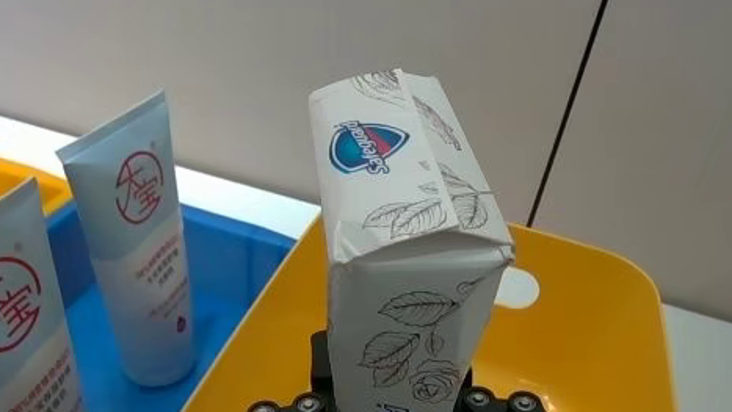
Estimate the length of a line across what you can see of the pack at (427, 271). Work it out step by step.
Physical size: about 3.2 cm
Endpoints: (330, 280), (507, 264)
Size in pixels = sqrt((507 - 330)^2 + (280 - 264)^2) = 178 px
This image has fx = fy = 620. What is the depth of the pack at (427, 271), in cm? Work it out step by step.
Distance = focal length * physical size / size in pixels = 620 * 3.2 / 178 = 11.1 cm
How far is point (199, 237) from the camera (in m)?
0.431
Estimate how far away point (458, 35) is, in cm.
46.4
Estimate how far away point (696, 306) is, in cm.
54.8
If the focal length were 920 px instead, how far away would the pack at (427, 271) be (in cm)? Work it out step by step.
Distance = focal length * physical size / size in pixels = 920 * 3.2 / 178 = 16.5 cm
